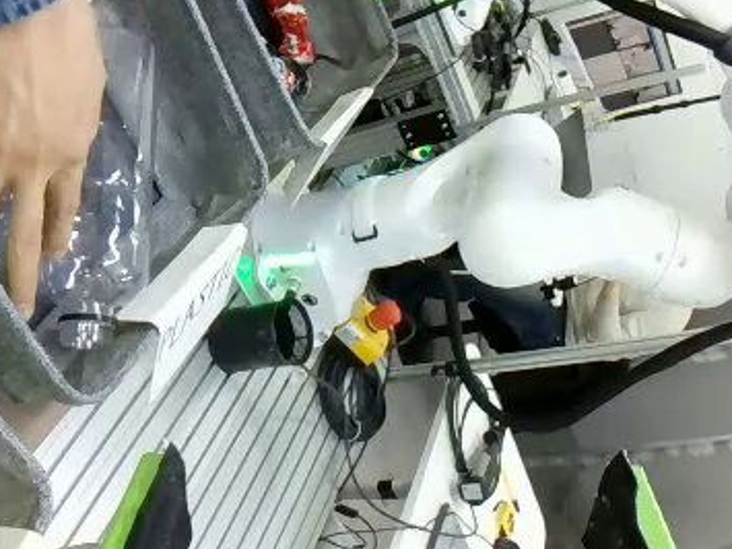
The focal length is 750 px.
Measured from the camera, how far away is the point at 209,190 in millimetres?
635

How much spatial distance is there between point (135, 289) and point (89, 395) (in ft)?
0.473

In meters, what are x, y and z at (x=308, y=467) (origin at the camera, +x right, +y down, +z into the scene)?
(-0.080, 0.270, 1.024)

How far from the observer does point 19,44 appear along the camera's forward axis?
31.9 centimetres

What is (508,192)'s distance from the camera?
0.810 m

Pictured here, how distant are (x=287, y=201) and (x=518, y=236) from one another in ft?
1.052

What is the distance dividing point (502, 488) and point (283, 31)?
937mm

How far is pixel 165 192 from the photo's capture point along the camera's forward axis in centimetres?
62.7

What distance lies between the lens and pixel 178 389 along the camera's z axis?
2.699ft

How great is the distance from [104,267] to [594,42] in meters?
2.084

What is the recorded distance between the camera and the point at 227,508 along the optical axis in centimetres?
85.8

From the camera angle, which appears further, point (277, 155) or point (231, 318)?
point (231, 318)

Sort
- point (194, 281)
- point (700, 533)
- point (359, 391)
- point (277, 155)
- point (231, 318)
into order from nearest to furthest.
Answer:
point (194, 281)
point (277, 155)
point (231, 318)
point (359, 391)
point (700, 533)

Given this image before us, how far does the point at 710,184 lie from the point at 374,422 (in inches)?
97.60

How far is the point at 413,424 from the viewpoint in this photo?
1.216 meters

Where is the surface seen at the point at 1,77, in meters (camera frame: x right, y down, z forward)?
(-0.176, -0.097, 0.326)

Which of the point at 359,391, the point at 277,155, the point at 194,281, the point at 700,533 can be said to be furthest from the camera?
the point at 700,533

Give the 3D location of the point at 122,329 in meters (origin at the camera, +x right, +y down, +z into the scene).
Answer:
(-0.167, 0.037, 0.494)

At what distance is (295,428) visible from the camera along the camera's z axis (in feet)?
3.323

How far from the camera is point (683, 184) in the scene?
10.141 ft

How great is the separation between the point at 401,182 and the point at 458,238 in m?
0.098

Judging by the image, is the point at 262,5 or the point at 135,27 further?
the point at 262,5
